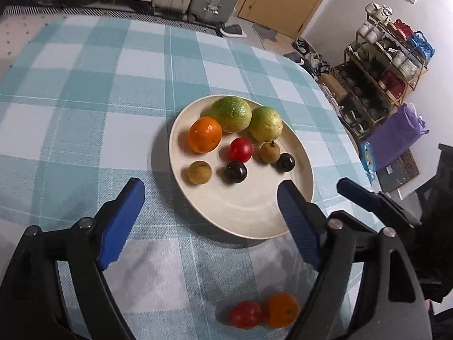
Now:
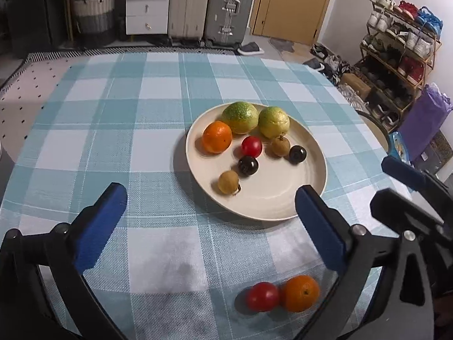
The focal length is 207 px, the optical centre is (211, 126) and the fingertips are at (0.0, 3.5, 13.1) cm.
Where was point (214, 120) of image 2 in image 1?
[202, 114]
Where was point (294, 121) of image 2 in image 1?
[285, 125]
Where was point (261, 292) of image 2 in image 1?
[245, 312]
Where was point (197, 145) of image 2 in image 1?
[180, 141]
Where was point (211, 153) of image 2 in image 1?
[196, 153]
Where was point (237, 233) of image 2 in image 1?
[220, 251]
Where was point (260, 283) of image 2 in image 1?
[244, 302]
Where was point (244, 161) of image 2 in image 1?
[232, 167]
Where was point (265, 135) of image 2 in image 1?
[255, 137]
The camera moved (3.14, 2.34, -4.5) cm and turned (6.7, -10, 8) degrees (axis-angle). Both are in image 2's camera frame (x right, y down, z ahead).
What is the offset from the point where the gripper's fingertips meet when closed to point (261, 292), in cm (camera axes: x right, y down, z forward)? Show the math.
Match in image 1: (245, 312)
Lens distortion: too large to triangulate
Depth ~ 14.6 cm
Right of the camera ~ 4.8 cm
Down from the camera ~ 16.0 cm
From the fingertips = (right, down, depth) - fingertips = (4.8, 16.0, 14.6) - (0.0, 3.5, 13.1) = (4.8, 12.5, 1.5) cm
Between the fingers? no
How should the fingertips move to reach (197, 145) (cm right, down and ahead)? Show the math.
Match in image 1: (180, 141)
Lens distortion: small
Corrected for the turn = (180, 141) rotated by (-6.7, 10, -8) degrees = (220, 167)
Shift in x = 220 - 197 = 23 px
Pixels from centre = 220 - 211 = 9 px
Depth = (focal length * move right - pixels from centre * move ahead) / shift = (207 * 3.14 - 9 * (-4.5)) / 23 = (649.98 - (-40.5)) / 23 = 690.48 / 23 = 30.0 cm
Right of the camera = (x - centre x) * depth / focal length = (197 - 211) * 30.0 / 207 = -2.0 cm
Down from the camera = (y - centre y) * depth / focal length = (145 - 126) * 30.0 / 207 = 2.8 cm
From the fingertips = (right, down, depth) - fingertips = (-2.0, 2.8, 30.0) - (0.0, 3.5, 13.1) = (-2.0, -0.7, 16.9) cm
Between the fingers? no
